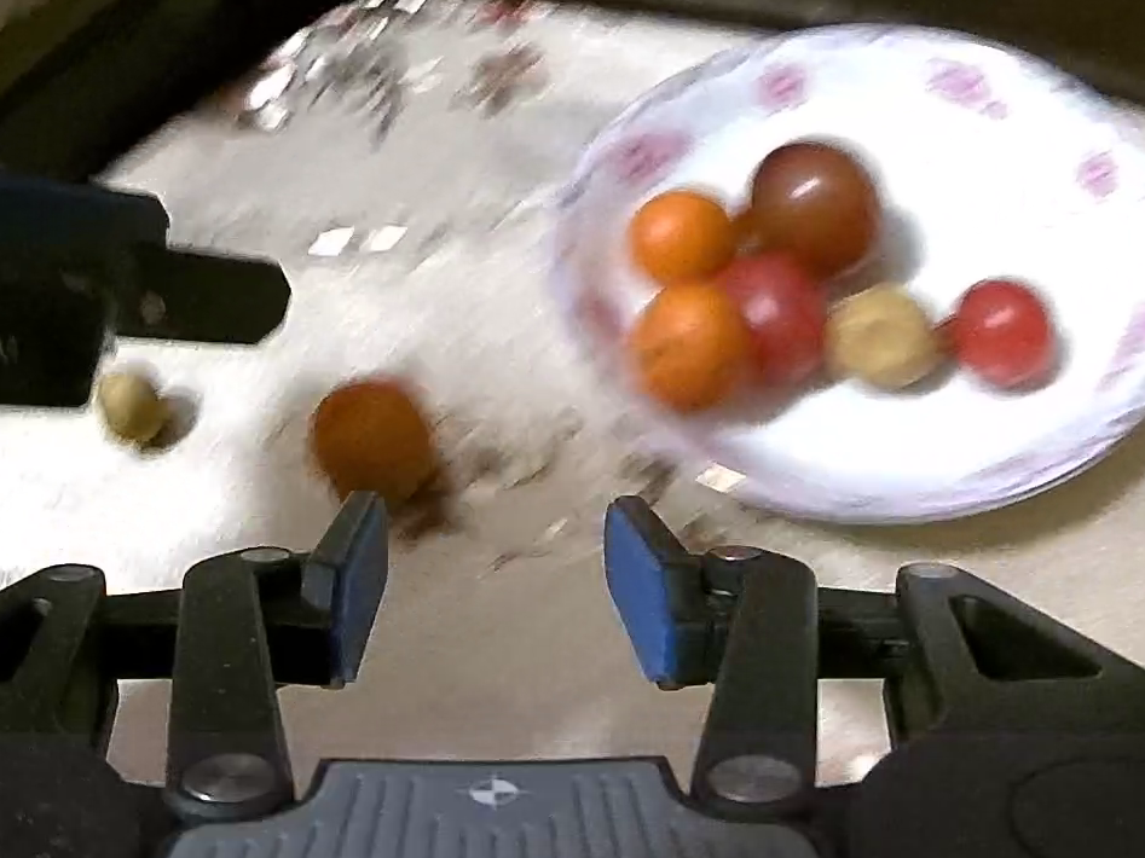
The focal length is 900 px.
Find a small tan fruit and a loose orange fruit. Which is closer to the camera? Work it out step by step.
Small tan fruit: at (136, 403), depth: about 26.5 cm
Loose orange fruit: at (371, 435), depth: about 22.9 cm
Compare the depths: 22.9 < 26.5
Closer: loose orange fruit
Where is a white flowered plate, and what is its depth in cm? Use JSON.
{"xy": [1044, 424], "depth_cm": 18.8}
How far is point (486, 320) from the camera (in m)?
0.28
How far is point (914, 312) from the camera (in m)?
0.20
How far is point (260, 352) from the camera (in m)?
0.29
